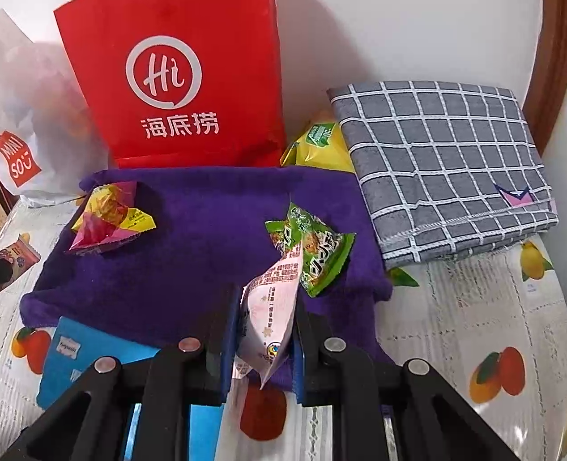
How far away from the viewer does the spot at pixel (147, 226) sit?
Around 26.7 cm

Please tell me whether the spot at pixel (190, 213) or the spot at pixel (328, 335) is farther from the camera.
The spot at pixel (190, 213)

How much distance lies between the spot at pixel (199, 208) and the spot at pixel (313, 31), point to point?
Around 27.9 cm

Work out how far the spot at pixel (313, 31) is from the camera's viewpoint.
Around 29.7 cm

